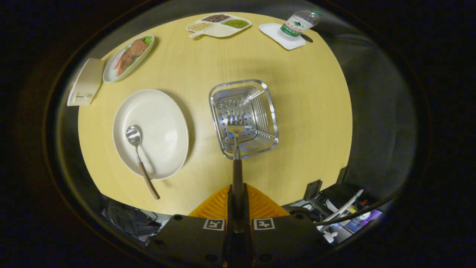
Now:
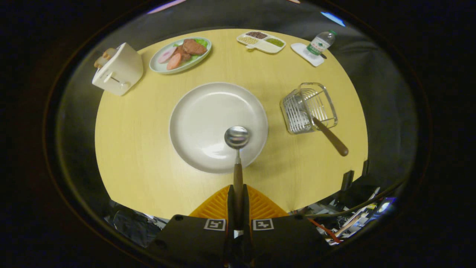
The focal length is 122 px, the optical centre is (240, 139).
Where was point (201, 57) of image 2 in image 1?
[139, 59]
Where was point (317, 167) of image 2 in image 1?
[259, 181]
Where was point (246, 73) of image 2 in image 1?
[181, 68]
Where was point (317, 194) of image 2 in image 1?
hidden
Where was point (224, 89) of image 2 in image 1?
[150, 95]
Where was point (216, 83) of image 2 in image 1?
[142, 91]
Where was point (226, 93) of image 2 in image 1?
[153, 99]
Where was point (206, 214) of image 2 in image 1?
on the gripper
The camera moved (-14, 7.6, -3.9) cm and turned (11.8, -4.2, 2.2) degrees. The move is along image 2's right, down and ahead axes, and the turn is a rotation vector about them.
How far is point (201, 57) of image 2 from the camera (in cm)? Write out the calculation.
In image 1: (139, 59)
Lens distortion: too large to triangulate
Depth by eye ≈ 25.6 cm
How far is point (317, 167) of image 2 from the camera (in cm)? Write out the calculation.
In image 1: (259, 181)
Lens distortion: too large to triangulate
Depth by eye ≈ 27.7 cm
